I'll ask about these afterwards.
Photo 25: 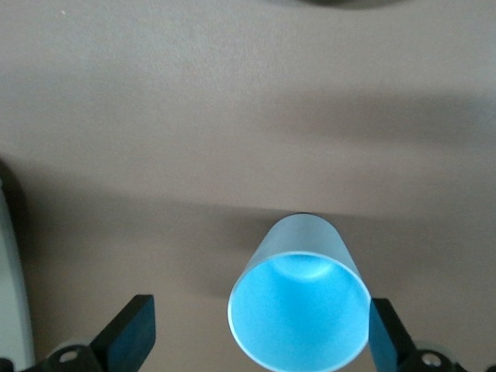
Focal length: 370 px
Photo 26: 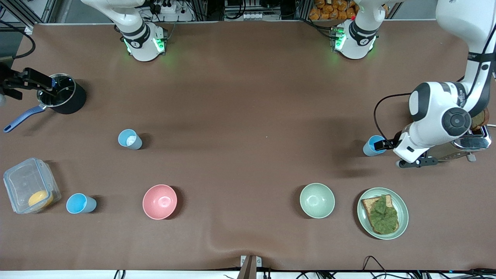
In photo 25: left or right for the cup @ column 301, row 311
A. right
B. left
A.
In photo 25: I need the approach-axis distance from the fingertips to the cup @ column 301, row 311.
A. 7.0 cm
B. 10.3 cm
A.
